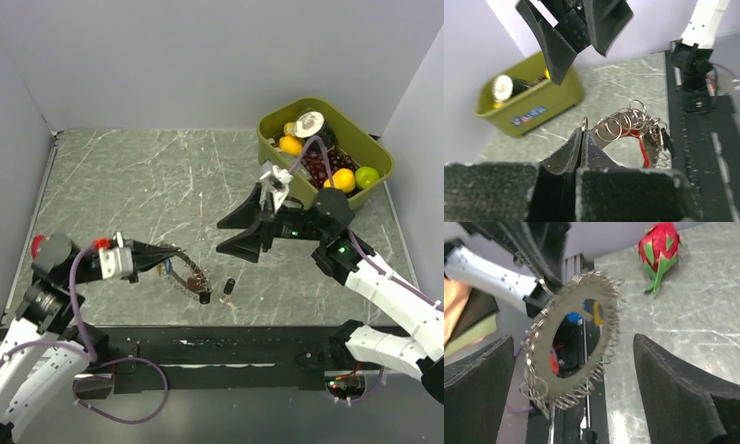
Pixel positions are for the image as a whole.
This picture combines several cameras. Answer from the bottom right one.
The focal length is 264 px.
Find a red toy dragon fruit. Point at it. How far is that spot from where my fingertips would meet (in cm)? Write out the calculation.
Where the fingertips would meet: at (572, 339), depth ≈ 14.9 cm
Red toy dragon fruit: at (658, 248), depth ≈ 58.7 cm
Ahead = object depth − fingertip depth = 58.7 − 14.9 = 43.8 cm
Right of the fingertips ≈ 17.4 cm
Down from the fingertips ≈ -14.9 cm
Total distance = √(ahead² + right² + down²) = √(43.8² + 17.4² + (-14.9)²) = 49.4 cm
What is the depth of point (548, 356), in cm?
22.3
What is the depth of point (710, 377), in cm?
8.5
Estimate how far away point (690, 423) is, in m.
0.070
